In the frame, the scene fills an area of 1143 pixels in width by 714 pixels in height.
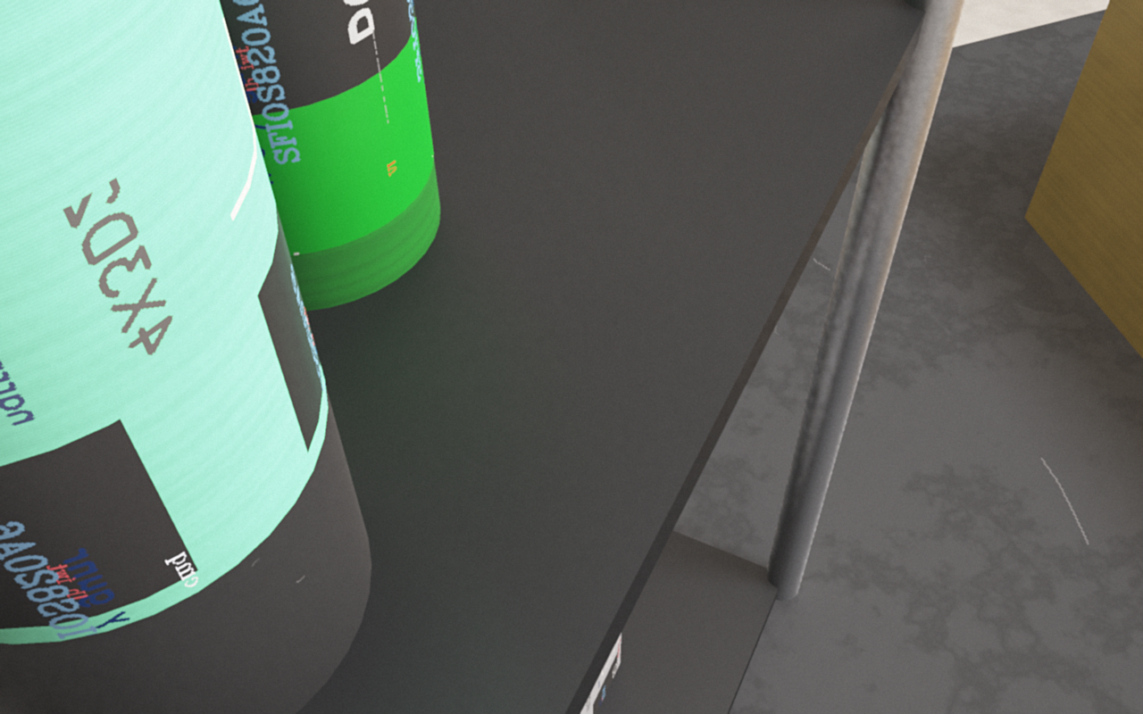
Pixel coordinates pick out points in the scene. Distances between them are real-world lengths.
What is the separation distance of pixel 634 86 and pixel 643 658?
30.4 cm

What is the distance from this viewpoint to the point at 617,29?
0.930 feet

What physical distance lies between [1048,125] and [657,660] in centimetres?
52.3

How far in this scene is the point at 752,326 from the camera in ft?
0.686

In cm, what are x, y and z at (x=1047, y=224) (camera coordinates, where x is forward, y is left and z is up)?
(68.5, -30.6, 8.5)

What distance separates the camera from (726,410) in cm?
20.1

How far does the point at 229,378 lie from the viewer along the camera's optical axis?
0.370 ft

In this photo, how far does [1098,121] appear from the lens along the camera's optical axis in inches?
24.42

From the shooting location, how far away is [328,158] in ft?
0.622

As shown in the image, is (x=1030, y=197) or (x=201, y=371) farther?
(x=1030, y=197)

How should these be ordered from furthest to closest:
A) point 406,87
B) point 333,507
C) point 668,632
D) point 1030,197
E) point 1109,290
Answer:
point 1030,197, point 1109,290, point 668,632, point 406,87, point 333,507

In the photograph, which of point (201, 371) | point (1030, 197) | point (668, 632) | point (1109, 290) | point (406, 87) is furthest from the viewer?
point (1030, 197)

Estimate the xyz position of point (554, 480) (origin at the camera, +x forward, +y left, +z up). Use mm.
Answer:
(185, 3, -21)

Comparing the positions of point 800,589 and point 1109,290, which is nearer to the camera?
point 800,589

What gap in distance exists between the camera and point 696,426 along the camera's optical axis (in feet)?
0.631

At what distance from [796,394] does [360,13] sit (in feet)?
1.532

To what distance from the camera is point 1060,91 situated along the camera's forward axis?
0.806 meters

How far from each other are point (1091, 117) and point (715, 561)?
352 mm

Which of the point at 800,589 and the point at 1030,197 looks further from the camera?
the point at 1030,197

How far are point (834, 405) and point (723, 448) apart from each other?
0.177 metres

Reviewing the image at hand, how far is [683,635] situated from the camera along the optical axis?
0.496 meters

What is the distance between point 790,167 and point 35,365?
7.22 inches

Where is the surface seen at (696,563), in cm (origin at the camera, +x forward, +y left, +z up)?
(52.2, -6.1, -10.1)
